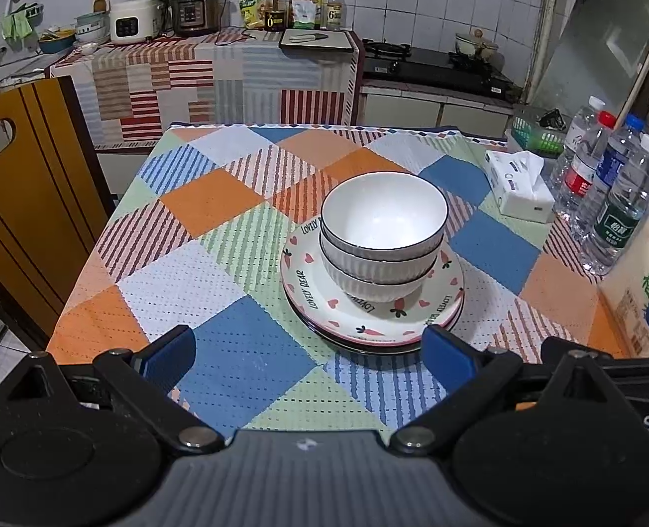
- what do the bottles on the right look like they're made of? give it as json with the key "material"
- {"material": "clear plastic"}
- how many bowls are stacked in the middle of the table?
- three bowls
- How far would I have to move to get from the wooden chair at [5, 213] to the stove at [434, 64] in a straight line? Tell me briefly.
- Around 1.58 m, point to point.
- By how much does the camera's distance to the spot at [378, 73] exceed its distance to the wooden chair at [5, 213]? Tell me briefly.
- Around 0.92 m, I think.
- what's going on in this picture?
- a robot's two black grippers with blue tips reach toward a table with a patchwork-patterned cloth, where bowls sit stacked on plates, with bottles and a tissue pack to the right and a kitchen counter behind.
